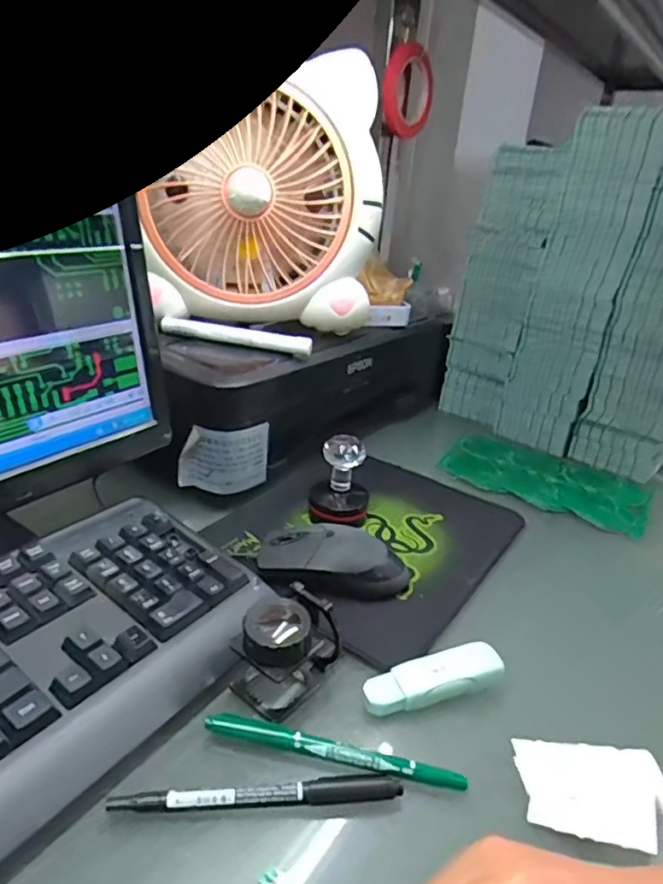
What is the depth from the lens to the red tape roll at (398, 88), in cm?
83.6
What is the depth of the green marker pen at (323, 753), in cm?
30.6
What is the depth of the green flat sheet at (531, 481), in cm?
62.9
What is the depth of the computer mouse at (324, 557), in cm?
43.7
